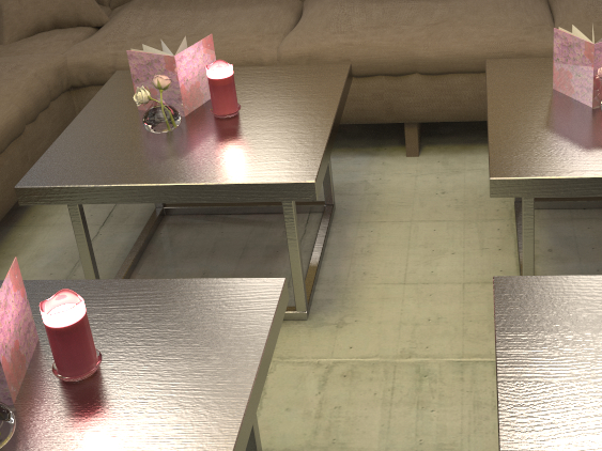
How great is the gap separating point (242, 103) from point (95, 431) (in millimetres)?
1134

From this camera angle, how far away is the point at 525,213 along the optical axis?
2.02 meters

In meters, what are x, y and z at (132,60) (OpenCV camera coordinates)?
(-0.41, -0.40, 2.32)

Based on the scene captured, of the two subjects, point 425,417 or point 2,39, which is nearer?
point 425,417

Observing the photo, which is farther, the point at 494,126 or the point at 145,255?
the point at 145,255

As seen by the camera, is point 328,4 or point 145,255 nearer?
point 145,255

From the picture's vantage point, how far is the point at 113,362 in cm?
154

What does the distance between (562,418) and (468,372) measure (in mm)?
726

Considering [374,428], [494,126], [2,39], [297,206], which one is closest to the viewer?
[374,428]

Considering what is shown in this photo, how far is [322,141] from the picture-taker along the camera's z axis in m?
2.13

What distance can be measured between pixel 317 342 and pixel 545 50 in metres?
1.09

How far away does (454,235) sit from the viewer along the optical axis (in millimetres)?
2500

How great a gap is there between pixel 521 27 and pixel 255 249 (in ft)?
3.29

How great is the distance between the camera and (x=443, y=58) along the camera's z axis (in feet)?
8.76

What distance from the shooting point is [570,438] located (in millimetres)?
1281

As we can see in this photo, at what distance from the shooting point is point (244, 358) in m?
1.51

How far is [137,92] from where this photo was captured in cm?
222

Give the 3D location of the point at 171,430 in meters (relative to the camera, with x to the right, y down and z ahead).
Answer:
(-0.18, 0.29, 1.40)

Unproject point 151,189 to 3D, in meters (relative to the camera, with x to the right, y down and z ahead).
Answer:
(-0.32, -0.08, 2.05)

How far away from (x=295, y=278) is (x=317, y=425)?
374 millimetres

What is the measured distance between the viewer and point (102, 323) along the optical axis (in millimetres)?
1636

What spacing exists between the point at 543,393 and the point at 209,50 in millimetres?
1345

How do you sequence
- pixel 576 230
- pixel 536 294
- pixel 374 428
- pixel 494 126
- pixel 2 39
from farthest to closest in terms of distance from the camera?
1. pixel 2 39
2. pixel 576 230
3. pixel 494 126
4. pixel 374 428
5. pixel 536 294
